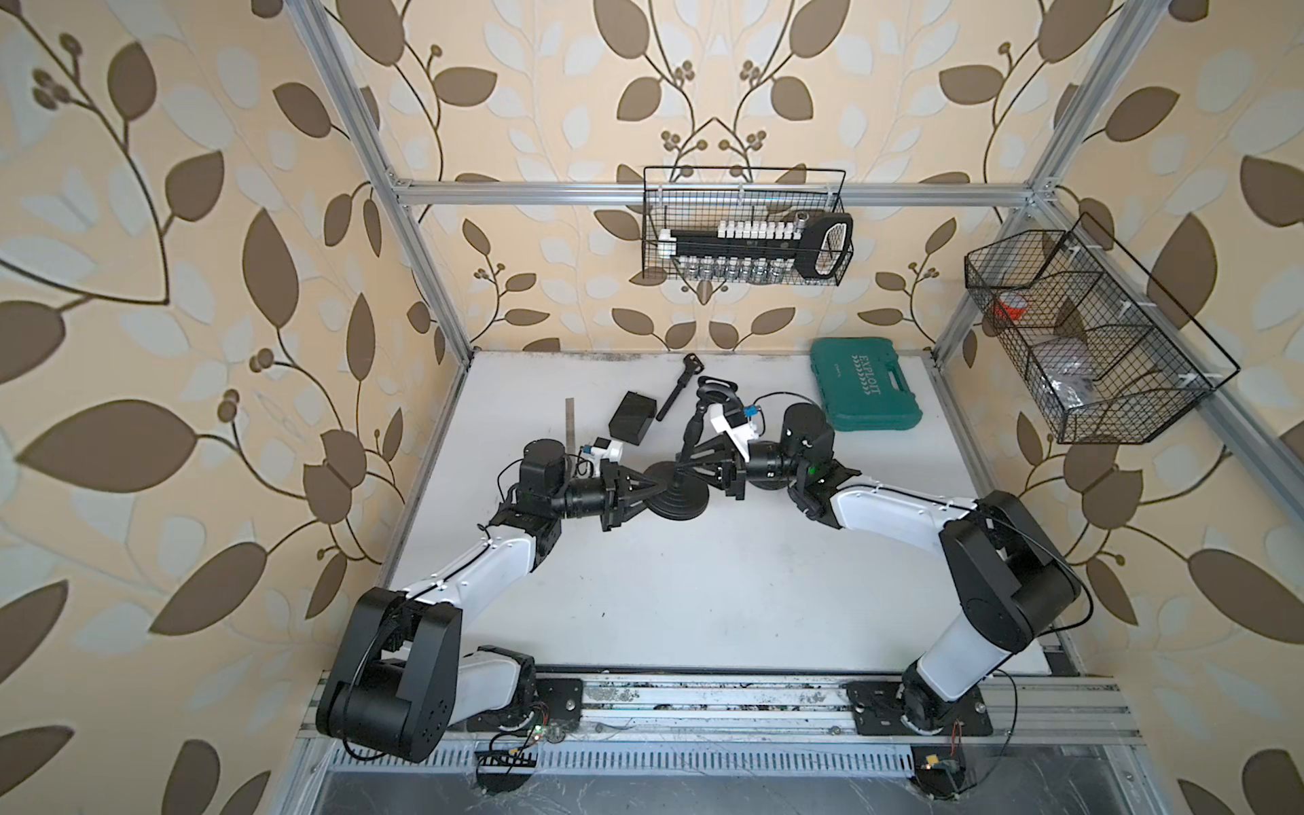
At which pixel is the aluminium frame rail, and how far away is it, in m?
(610, 702), 0.766 m
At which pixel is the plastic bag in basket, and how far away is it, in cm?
(1071, 373), 75.4 cm
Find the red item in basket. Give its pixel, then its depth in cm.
(1009, 304), 89.2 cm
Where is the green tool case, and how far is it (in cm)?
(862, 379), 110.7 cm
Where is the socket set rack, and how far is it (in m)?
(819, 246), 0.854 m
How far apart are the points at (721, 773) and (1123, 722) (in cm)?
60.6
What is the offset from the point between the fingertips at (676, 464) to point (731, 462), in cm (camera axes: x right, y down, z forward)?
7.8, -0.8, -3.9
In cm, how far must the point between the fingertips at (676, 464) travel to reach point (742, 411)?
14.0
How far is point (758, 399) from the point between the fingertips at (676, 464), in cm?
16.4
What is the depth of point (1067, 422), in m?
0.658
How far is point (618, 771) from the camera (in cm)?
70.8
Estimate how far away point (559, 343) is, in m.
1.247
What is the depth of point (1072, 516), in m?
0.876
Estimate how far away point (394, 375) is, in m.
0.987
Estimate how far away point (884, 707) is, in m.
0.732
